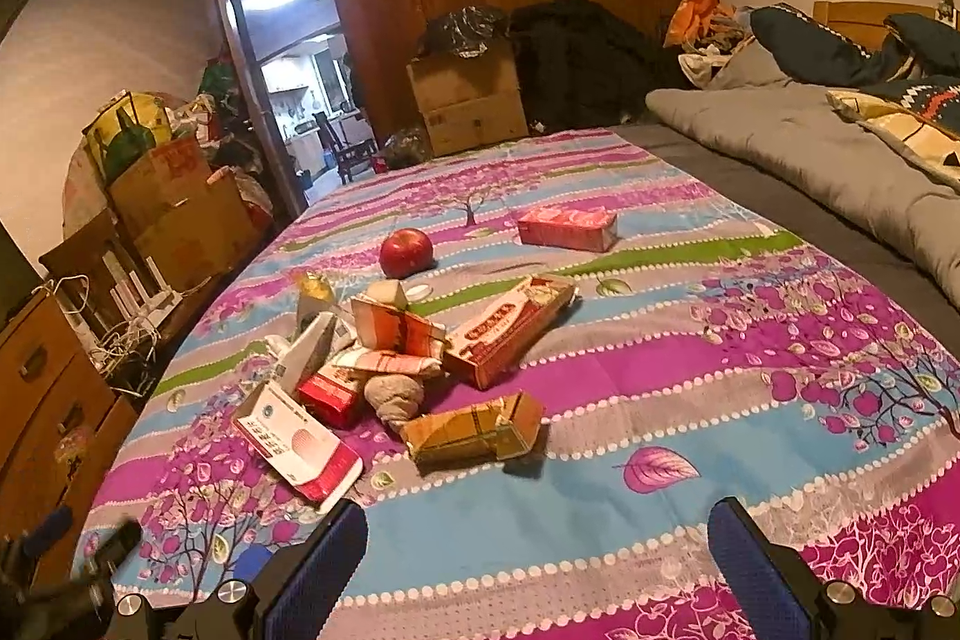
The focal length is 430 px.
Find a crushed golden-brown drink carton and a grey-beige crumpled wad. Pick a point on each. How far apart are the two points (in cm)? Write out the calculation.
Crushed golden-brown drink carton: at (476, 436), depth ≈ 26.7 cm
Grey-beige crumpled wad: at (396, 396), depth ≈ 31.0 cm
Gap across the image ≈ 7.2 cm
Depth gap = 31.0 − 26.7 = 4.3 cm
Straight-line distance = √(gap across the image² + depth gap²) = √(7.2² + 4.3²) = 8.4 cm
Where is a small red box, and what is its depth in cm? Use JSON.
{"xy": [330, 393], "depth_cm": 33.9}
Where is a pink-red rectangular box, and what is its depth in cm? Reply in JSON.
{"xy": [567, 227], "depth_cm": 52.9}
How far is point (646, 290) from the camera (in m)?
0.436
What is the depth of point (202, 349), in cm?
53.3
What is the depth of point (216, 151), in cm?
132.7
